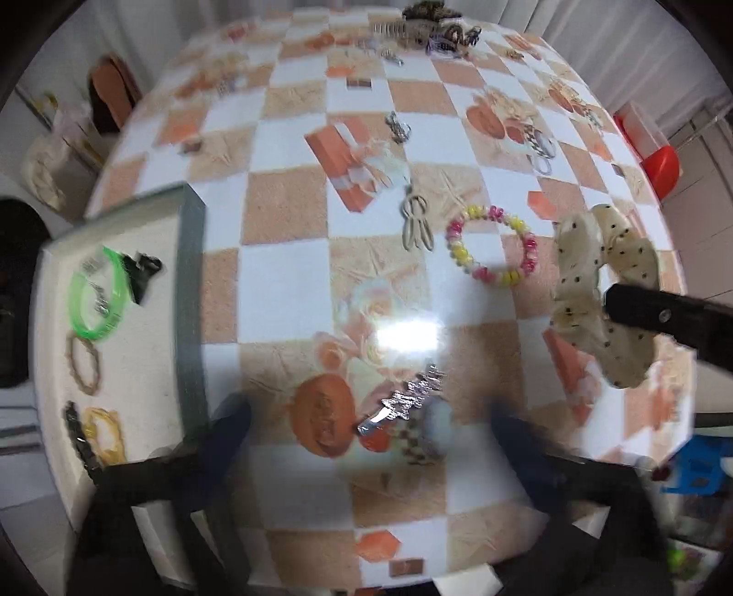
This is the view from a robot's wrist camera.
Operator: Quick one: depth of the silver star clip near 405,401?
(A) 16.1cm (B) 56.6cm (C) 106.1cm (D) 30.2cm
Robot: A
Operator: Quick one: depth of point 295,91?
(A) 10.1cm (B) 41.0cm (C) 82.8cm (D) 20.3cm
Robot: D
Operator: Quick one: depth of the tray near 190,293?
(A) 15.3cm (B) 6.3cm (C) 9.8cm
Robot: A
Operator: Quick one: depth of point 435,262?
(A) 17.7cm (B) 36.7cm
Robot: A
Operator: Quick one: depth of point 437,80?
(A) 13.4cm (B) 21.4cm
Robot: B
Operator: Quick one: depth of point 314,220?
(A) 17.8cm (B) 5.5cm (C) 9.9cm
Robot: A
